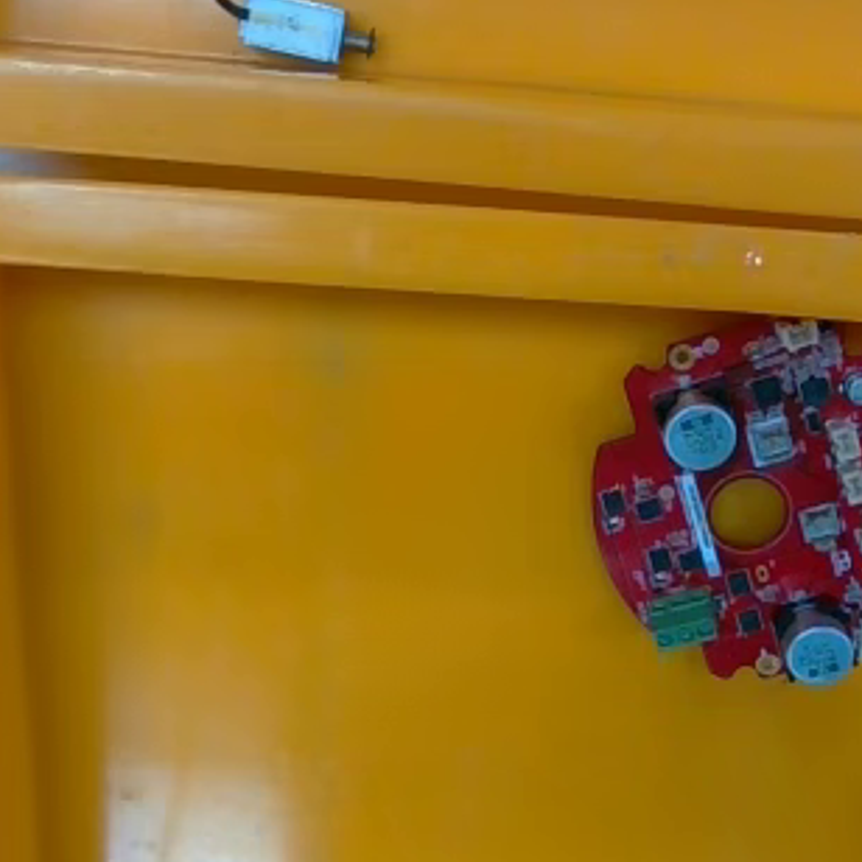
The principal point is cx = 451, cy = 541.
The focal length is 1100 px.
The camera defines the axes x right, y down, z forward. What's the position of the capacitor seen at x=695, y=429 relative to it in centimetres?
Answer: (5.5, -2.5, 24.6)
